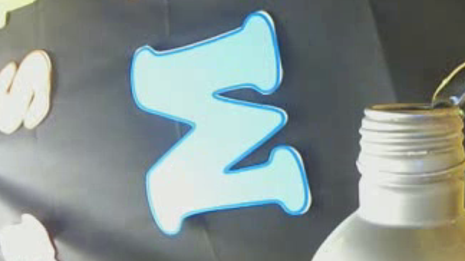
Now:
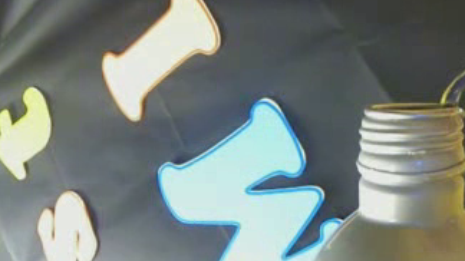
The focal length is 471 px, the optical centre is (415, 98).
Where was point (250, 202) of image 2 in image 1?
[212, 106]
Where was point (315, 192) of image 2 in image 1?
[279, 114]
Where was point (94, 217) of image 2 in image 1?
[55, 82]
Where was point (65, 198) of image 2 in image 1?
[34, 56]
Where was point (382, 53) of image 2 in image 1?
[389, 3]
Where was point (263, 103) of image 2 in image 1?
[259, 16]
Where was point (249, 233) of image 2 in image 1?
[201, 136]
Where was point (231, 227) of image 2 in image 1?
[186, 126]
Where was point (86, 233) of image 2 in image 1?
[42, 96]
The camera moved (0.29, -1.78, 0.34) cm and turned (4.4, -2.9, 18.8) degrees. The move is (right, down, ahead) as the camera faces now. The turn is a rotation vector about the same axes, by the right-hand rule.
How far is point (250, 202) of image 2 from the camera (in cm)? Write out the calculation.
In image 1: (212, 106)
Lens distortion: too large to triangulate
Depth ≈ 67.1 cm
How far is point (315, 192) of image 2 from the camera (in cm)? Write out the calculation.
In image 1: (279, 114)
Lens distortion: too large to triangulate
Depth ≈ 64.9 cm
